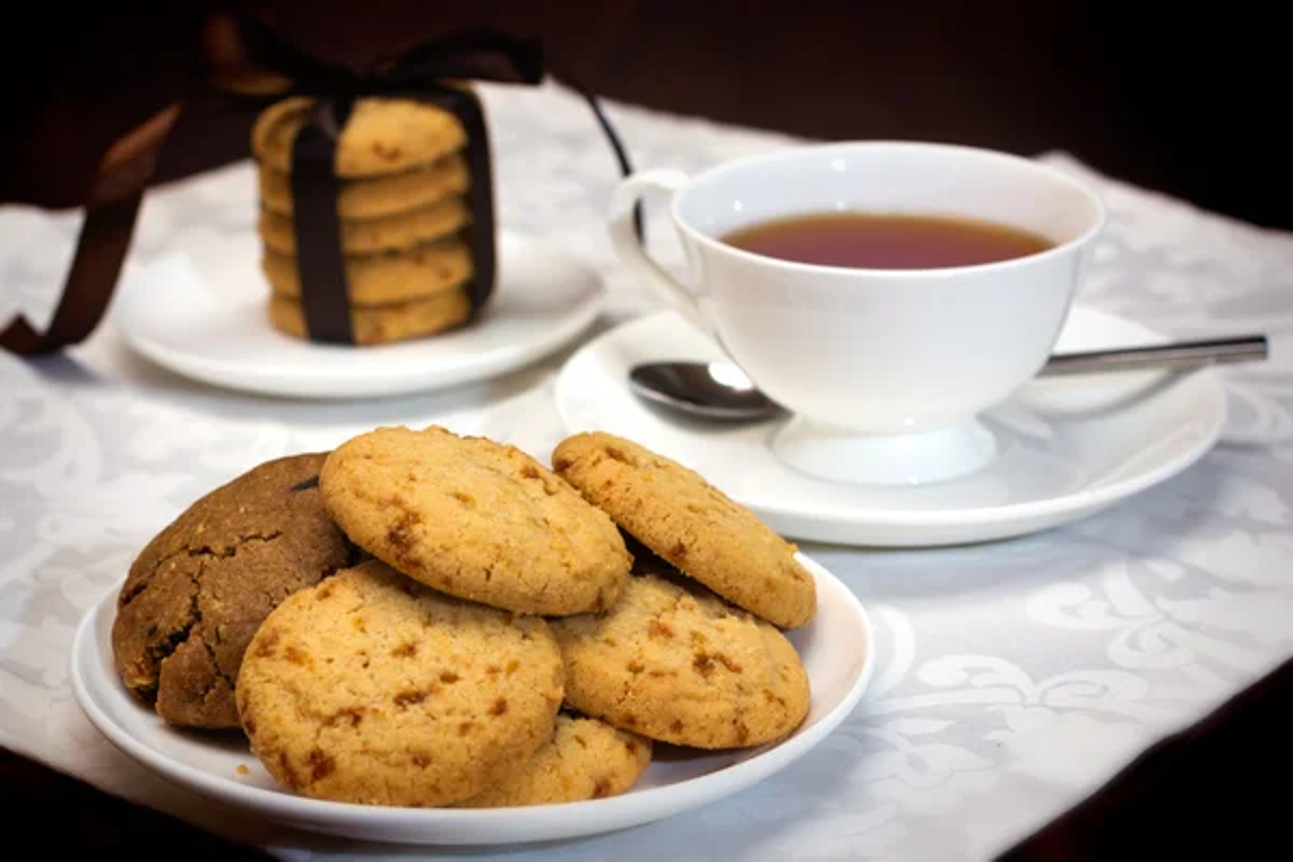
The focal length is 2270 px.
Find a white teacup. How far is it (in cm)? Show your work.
Pixel: (873, 324)
Edge pixels: (619, 255), (1059, 328)
Apparent span = sqrt((1059 - 619)^2 + (328 - 255)^2) = 446 px
Actual span: about 10.5 cm
Depth = focal length * actual span / apparent span = 2270 * 10.5 / 446 = 53.4 cm
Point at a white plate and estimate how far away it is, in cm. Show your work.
Pixel: (641, 802)
Edge pixels: (123, 751), (854, 705)
Apparent span = sqrt((854 - 123)^2 + (751 - 705)^2) = 732 px
Actual span: about 13.4 cm
Depth = focal length * actual span / apparent span = 2270 * 13.4 / 732 = 41.6 cm
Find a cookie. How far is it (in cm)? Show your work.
Pixel: (397, 690)
Edge pixels: (238, 690), (561, 694)
Apparent span = sqrt((561 - 238)^2 + (694 - 690)^2) = 323 px
Actual span: about 5.7 cm
Depth = focal length * actual span / apparent span = 2270 * 5.7 / 323 = 40.1 cm
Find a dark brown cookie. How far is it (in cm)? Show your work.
Pixel: (220, 587)
Edge pixels: (141, 694), (320, 453)
Apparent span = sqrt((320 - 141)^2 + (694 - 453)^2) = 300 px
Actual span: about 5.7 cm
Depth = focal length * actual span / apparent span = 2270 * 5.7 / 300 = 43.1 cm
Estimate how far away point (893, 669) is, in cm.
46.6
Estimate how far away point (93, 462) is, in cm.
57.0
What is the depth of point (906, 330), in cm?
51.6
